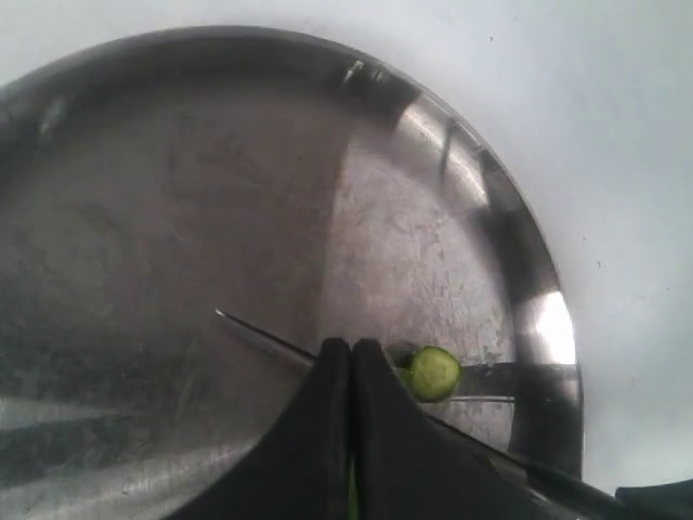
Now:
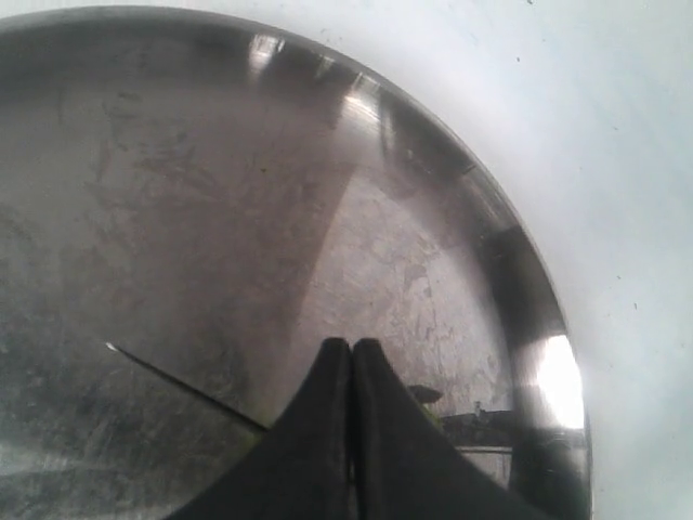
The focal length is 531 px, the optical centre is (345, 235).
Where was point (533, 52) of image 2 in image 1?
[508, 26]
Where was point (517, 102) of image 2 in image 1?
[493, 75]
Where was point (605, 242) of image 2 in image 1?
[574, 203]
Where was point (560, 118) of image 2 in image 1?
[533, 89]
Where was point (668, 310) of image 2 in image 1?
[630, 263]
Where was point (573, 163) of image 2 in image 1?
[545, 130]
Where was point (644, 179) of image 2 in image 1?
[611, 143]
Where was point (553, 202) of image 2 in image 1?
[527, 168]
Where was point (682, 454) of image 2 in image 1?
[642, 390]
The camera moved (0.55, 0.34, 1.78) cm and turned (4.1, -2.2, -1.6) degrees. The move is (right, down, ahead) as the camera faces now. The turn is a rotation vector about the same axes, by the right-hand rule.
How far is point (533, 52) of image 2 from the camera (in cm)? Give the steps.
Same point in image 1: (508, 26)
Lens distortion: small
Without the rotation = (508, 26) rotated by (-4.1, 2.2, 1.6) degrees = (531, 71)
Parallax in y = 71 − 52 = 19 px
Pixels from centre = 71 − 235 = -164 px
Depth = (focal length × move down − pixels from centre × move ahead) / parallax = (531 × 0.34 − (-164) × 1.78) / 19 = (180.54 − (-291.92)) / 19 = 472.46 / 19 = 24.9 cm
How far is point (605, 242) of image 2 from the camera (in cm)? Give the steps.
Same point in image 1: (574, 203)
Lens distortion: small
Without the rotation = (574, 203) rotated by (-4.1, 2.2, 1.6) degrees = (599, 248)
Parallax in x = 599 − 605 = -6 px, too small to triangulate
Depth ≈ 24.1 cm
